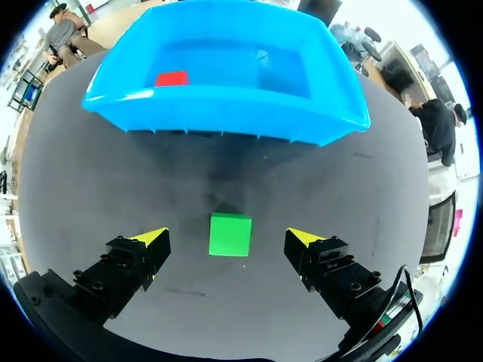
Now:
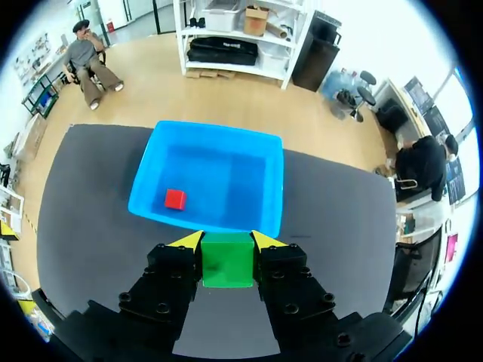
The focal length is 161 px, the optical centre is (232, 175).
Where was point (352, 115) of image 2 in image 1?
[357, 68]
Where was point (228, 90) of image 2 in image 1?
hidden
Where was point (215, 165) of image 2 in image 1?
[231, 52]
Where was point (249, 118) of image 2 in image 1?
hidden
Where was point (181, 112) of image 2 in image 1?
hidden
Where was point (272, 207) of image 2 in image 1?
[339, 85]
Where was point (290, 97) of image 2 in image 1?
hidden
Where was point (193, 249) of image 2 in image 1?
on the gripper
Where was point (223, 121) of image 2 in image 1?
hidden
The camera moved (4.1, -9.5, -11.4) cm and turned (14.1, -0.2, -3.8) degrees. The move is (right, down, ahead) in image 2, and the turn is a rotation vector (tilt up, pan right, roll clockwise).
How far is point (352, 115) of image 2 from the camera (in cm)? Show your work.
In image 1: (357, 68)
Lens distortion: too large to triangulate
Depth by eye ≈ 146.4 cm
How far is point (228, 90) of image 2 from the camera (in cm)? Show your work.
In image 1: hidden, so can't triangulate
Depth by eye ≈ 141.1 cm
